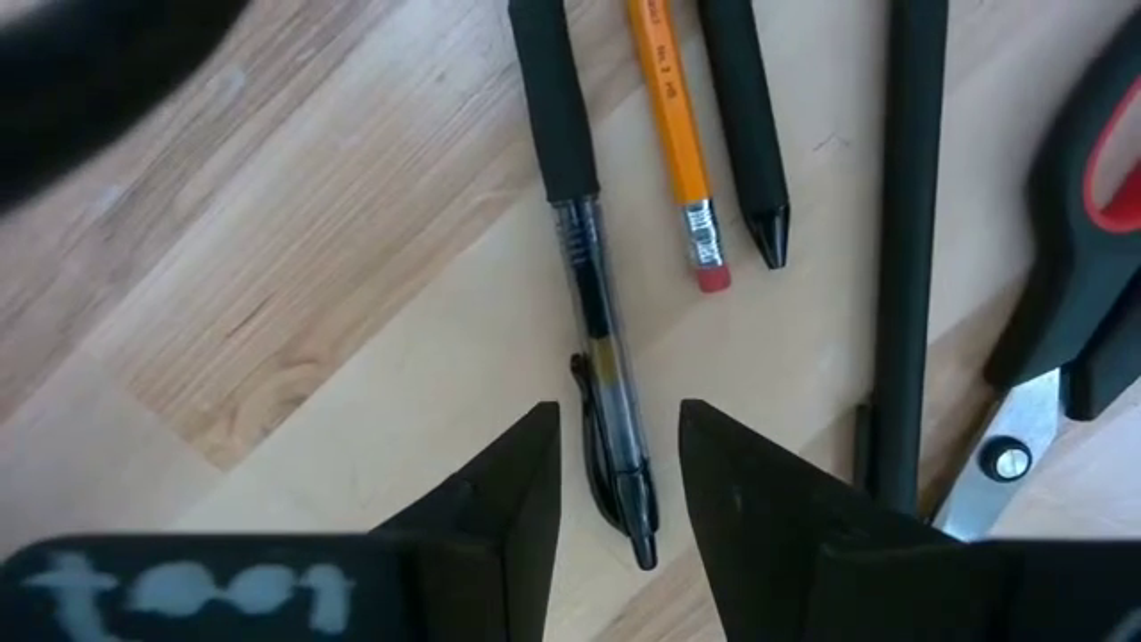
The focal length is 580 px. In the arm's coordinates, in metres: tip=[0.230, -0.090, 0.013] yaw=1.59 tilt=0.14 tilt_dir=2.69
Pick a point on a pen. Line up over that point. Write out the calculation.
Pen: pixel (624, 498)
Where the gripper would land: (615, 395)
Offset right in the image ≈ 0.003 m
Offset up in the image ≈ -0.024 m
Image right, in the arm's axes = (cos(yaw), sin(yaw)) = (cos(1.59), sin(1.59)) = (-0.019, 1.000)
Image up, in the arm's axes = (-sin(yaw), cos(yaw)) = (-1.000, -0.019)
Move = offset right × image right + offset up × image up = 0.003 × (-0.019, 1.000) + (-0.024) × (-1.000, -0.019) = (0.024, 0.003) m
New position = tip + move = (0.230, -0.090) + (0.024, 0.003) = (0.254, -0.087) m
Length of the move = √(0.024² + 0.003²) = 0.024 m
Lined up to begin with (within 0.02 m)? 0.024 ≥ 0.02, so no
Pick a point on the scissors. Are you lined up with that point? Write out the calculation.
Scissors: pixel (1063, 366)
Where the gripper would land: (615, 395)
Offset right in the image ≈ 0.099 m
Offset up in the image ≈ 0.007 m
Image right, in the arm's axes = (cos(yaw), sin(yaw)) = (cos(1.59), sin(1.59)) = (-0.019, 1.000)
Image up, in the arm's axes = (-sin(yaw), cos(yaw)) = (-1.000, -0.019)
Move = offset right × image right + offset up × image up = 0.099 × (-0.019, 1.000) + 0.007 × (-1.000, -0.019) = (-0.009, 0.099) m
New position = tip + move = (0.230, -0.090) + (-0.009, 0.099) = (0.221, 0.009) m
Length of the move = √((-0.009)² + 0.099²) = 0.099 m
Lined up (within 0.02 m)? 0.099 ≥ 0.02, so no
